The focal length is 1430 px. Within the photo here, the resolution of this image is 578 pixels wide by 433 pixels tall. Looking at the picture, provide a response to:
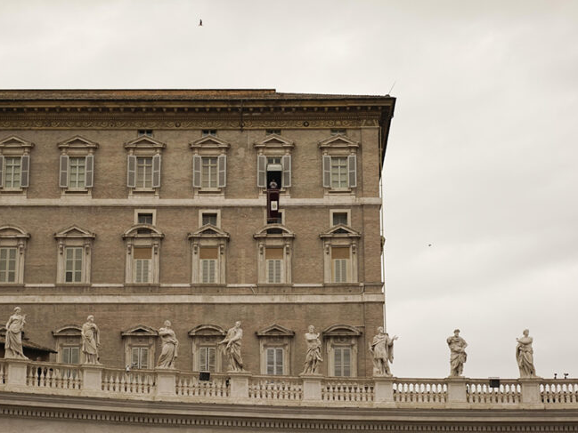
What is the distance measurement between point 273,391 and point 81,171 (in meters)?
29.5

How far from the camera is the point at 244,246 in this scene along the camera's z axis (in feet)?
257

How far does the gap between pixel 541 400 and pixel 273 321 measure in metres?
25.0

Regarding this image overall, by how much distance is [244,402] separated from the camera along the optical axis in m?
52.4

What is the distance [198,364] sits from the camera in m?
75.3

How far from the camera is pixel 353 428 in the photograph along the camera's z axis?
53.1 m

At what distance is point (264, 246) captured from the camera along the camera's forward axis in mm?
78327

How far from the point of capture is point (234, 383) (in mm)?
52864

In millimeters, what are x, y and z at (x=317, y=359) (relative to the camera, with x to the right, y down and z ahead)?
(1087, 5479, 54812)

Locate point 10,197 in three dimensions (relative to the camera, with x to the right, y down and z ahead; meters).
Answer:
(-15.33, -1.03, 78.51)

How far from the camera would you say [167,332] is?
53.6 metres

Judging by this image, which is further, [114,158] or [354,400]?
[114,158]

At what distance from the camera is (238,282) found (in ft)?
255

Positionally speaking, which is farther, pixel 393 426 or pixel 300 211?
pixel 300 211

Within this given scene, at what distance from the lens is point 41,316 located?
76431 mm

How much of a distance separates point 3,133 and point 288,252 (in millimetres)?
17275

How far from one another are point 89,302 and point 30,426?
88.1 feet

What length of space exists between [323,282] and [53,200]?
15496mm

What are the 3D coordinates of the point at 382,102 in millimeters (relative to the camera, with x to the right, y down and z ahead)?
(5182, -6320, 79398)

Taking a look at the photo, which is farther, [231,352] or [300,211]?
[300,211]

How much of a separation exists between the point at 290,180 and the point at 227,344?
26348 mm
